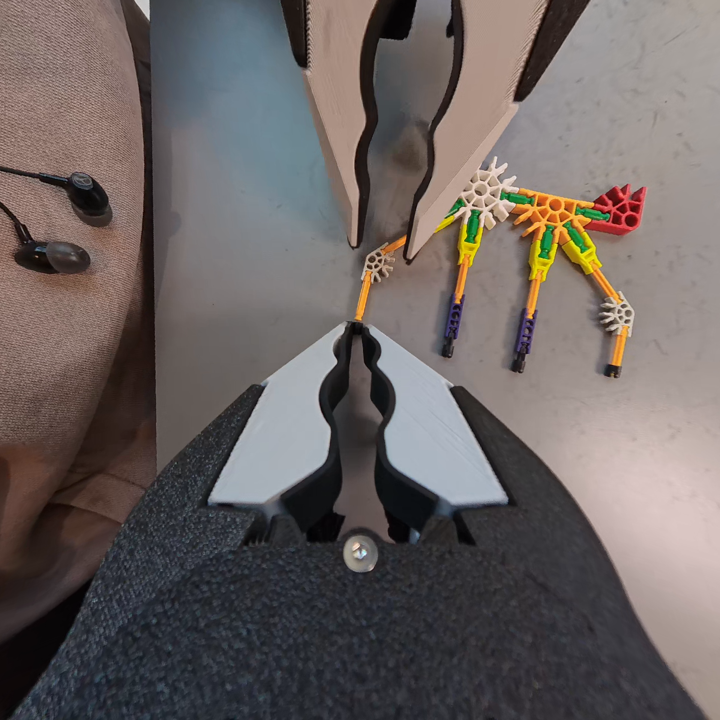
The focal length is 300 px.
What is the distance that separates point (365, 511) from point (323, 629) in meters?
0.113

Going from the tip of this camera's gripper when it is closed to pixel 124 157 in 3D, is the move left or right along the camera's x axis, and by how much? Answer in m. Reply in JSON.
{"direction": "left", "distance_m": 0.104}

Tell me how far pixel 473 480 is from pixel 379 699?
0.136 feet

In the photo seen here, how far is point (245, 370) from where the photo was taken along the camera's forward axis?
0.154 m

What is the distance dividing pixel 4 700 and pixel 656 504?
1.247 ft

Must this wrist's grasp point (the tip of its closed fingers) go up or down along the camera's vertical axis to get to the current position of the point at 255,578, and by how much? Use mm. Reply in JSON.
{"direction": "down", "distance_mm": 50}

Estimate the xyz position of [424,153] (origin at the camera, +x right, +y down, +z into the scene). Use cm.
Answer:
(3.4, -10.8, 15.8)

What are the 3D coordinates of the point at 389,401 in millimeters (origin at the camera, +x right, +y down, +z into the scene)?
(9, 13, 92)

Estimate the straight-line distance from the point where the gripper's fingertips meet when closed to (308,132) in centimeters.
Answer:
10.9

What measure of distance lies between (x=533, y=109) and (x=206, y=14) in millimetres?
182

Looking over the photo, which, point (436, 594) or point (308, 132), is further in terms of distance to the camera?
point (308, 132)

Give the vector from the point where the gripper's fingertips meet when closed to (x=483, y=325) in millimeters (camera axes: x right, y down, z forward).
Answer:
(63, -3, 2)

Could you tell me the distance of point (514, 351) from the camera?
15.4 cm

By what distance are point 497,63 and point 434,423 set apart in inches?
4.22

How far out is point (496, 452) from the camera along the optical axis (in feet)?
0.246

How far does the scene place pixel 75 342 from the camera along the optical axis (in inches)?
4.93

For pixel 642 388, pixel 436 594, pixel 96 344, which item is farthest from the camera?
pixel 642 388

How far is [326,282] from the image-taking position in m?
0.156

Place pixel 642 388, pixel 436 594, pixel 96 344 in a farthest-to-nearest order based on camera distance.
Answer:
pixel 642 388 → pixel 96 344 → pixel 436 594

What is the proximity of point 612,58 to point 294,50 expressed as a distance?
0.177 metres

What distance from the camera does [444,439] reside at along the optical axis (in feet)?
0.258

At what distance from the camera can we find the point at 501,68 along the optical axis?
9.0cm

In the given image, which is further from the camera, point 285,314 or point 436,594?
point 285,314

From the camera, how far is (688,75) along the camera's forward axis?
15.9 centimetres

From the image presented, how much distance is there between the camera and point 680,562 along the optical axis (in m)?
0.148

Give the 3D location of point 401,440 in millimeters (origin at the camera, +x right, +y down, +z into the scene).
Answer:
(11, 21, 78)

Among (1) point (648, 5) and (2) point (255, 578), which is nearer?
(2) point (255, 578)
